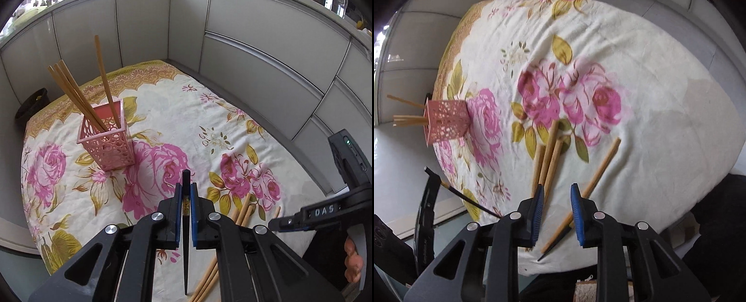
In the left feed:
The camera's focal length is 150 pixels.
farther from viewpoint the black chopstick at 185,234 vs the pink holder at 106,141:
the pink holder
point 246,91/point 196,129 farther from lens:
point 246,91
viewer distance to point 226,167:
28 centimetres
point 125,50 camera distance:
80 centimetres
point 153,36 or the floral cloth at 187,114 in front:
the floral cloth at 187,114
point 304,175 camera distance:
27 centimetres
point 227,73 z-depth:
75 centimetres
